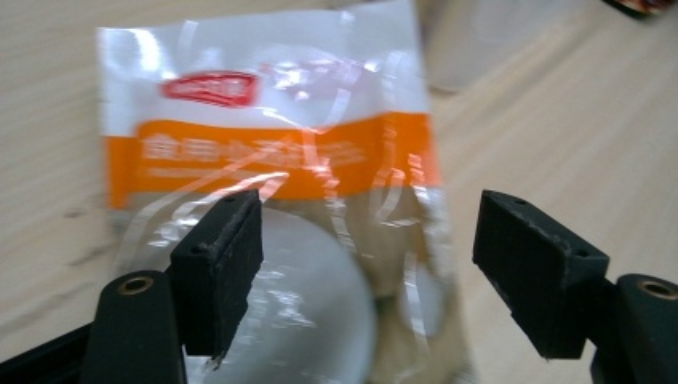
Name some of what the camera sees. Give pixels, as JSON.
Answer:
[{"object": "clear bag", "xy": [272, 184]}]

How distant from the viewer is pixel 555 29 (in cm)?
30.4

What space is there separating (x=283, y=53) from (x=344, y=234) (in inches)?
3.80

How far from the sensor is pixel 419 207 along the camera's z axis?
152 mm

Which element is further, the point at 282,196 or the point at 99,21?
the point at 99,21

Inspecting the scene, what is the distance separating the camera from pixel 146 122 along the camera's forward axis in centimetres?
15.9

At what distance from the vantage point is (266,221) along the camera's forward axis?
0.150 meters

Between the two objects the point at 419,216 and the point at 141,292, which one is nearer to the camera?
the point at 141,292

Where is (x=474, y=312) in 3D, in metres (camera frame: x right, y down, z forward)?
(0.065, 0.058, 0.165)

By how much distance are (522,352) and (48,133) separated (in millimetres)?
259

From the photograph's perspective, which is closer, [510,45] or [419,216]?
[419,216]

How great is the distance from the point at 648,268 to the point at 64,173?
313 millimetres

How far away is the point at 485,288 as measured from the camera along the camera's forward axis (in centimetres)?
17.1

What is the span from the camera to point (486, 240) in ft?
0.311

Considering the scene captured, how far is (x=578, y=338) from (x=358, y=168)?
103 millimetres

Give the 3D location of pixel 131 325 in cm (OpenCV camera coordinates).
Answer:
(-3.3, 2.2, 5.5)

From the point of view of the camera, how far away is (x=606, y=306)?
6.6 centimetres

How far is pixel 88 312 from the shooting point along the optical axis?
14.1cm
